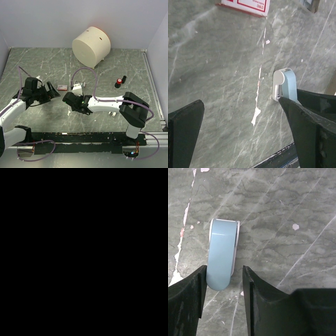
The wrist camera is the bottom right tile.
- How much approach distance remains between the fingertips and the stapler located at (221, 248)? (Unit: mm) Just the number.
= 6
